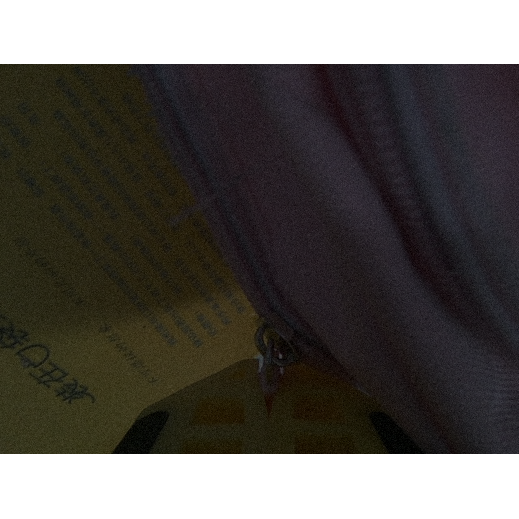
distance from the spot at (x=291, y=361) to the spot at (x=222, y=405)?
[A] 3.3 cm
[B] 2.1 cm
B
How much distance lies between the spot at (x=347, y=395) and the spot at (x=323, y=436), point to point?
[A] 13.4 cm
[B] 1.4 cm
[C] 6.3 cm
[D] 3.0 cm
B
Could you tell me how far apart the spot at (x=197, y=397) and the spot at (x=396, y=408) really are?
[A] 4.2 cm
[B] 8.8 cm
A
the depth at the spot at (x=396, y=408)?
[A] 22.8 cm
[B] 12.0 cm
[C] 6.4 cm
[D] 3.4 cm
C
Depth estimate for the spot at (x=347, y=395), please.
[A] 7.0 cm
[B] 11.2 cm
A
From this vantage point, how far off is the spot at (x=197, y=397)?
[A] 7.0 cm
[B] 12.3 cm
A
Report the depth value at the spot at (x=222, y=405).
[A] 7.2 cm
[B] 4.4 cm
A
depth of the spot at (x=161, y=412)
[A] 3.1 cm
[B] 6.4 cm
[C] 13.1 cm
B
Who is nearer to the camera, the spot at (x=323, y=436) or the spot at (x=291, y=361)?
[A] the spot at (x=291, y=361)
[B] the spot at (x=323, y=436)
B
